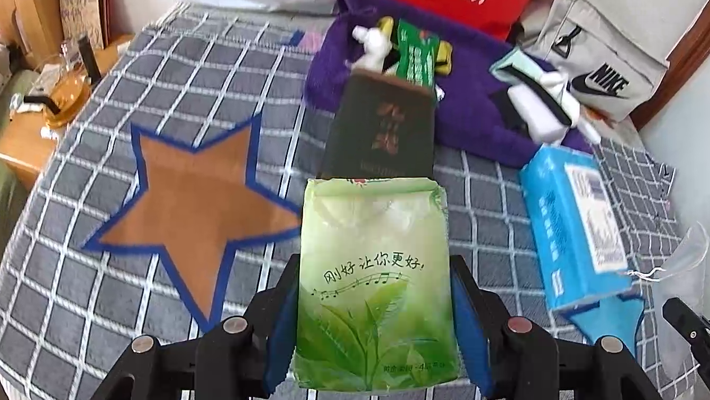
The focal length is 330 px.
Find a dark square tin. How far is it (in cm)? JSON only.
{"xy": [382, 130], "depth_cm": 23.5}
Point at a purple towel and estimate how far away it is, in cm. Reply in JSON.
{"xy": [477, 109], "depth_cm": 37.4}
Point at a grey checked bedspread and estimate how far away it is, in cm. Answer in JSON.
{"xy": [117, 278], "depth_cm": 17.5}
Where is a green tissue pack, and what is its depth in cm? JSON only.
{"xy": [376, 284], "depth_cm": 10.0}
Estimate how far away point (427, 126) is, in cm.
25.3
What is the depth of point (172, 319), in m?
0.178
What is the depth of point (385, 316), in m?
0.097
